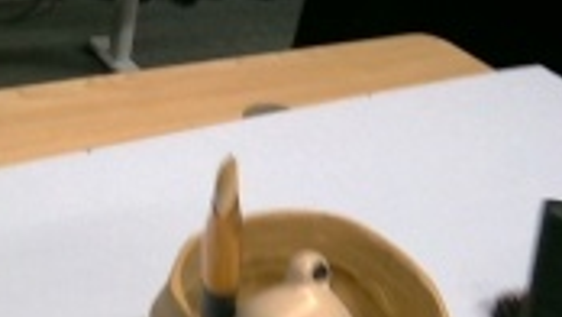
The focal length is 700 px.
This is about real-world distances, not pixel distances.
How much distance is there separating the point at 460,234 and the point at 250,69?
0.676ft

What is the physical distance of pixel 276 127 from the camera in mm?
409

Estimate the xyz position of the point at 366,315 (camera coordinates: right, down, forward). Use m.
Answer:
(0.025, 0.048, 0.217)

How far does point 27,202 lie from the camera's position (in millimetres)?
298

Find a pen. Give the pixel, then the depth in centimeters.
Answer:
[227,237], 12.1 centimeters

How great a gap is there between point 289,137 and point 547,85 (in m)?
0.254

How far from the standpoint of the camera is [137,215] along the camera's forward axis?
31.2 cm

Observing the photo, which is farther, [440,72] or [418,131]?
[440,72]

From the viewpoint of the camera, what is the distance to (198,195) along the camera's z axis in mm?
336

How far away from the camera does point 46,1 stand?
2117 millimetres

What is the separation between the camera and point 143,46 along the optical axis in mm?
2054

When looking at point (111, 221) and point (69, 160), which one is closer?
point (111, 221)

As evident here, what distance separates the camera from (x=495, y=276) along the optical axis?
346mm

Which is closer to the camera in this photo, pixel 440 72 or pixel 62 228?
pixel 62 228

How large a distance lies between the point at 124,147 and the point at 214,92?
0.125 metres

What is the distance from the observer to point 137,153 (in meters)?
0.351

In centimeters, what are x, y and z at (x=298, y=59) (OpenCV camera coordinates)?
(1.1, -7.4, 54.2)

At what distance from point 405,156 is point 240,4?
7.245 ft
